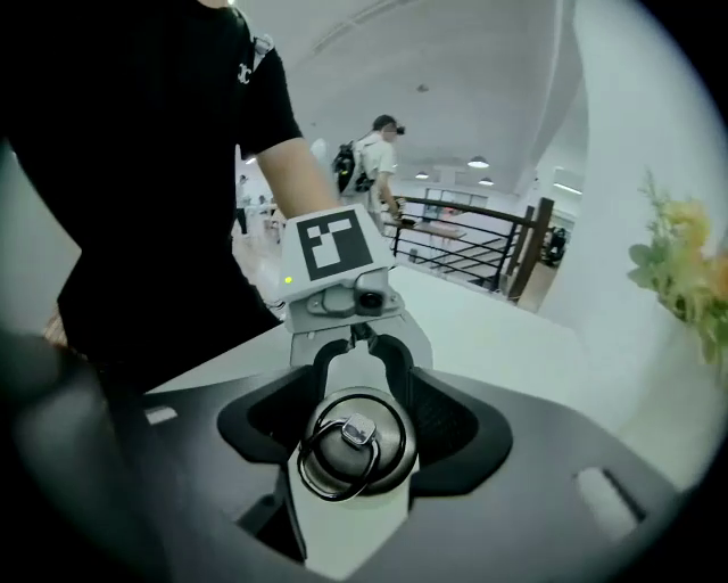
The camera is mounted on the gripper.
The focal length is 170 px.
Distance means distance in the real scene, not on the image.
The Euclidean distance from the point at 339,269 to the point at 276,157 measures 254 millimeters.
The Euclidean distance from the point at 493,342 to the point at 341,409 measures 346 millimeters.
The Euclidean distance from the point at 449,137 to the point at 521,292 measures 3792 millimeters.
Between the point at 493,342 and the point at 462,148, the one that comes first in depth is the point at 493,342.
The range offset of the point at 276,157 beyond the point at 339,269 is 102 millimeters.
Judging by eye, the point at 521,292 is 1552 millimeters from the camera.
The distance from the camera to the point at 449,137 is 2989 millimeters.
